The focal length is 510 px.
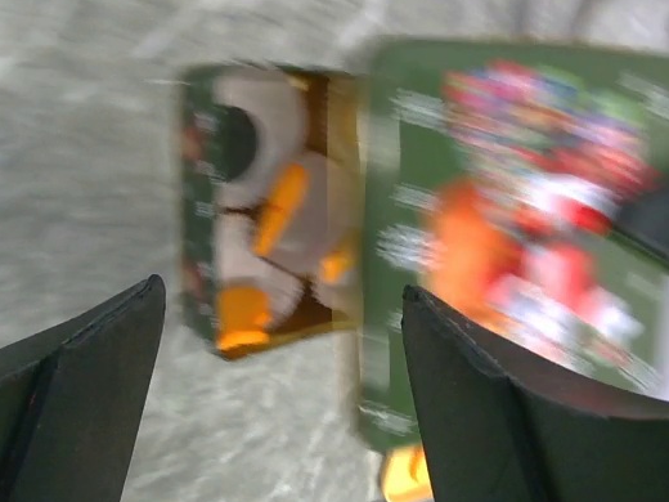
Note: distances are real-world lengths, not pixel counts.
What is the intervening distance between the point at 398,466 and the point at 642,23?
0.594 m

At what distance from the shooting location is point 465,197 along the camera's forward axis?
7.99 inches

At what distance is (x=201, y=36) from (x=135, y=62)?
43 millimetres

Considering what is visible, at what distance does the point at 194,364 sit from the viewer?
34.4 centimetres

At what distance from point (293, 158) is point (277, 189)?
0.025 meters

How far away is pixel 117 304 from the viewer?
0.388 ft

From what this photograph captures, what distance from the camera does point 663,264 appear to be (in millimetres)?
239

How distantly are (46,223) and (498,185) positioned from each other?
8.94 inches

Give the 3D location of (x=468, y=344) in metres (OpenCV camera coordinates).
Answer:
(0.026, 0.018, 0.100)

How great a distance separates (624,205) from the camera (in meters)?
0.225

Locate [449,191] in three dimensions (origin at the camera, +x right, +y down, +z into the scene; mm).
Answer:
(45, -24, 200)

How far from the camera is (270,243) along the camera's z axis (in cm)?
31.8

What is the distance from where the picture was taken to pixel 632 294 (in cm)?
24.2

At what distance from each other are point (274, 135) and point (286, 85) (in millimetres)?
32

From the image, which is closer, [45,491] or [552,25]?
[45,491]

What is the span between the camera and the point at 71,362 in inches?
3.50

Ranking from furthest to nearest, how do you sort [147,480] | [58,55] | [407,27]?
[407,27], [147,480], [58,55]

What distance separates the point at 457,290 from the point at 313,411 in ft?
0.862

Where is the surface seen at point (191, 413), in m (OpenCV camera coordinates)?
(-0.102, 0.115, 0.353)

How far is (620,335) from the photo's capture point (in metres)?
0.245

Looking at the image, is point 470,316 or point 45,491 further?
point 470,316

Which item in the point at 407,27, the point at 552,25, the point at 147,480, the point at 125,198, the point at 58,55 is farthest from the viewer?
the point at 552,25

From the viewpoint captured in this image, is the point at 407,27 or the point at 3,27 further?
the point at 407,27
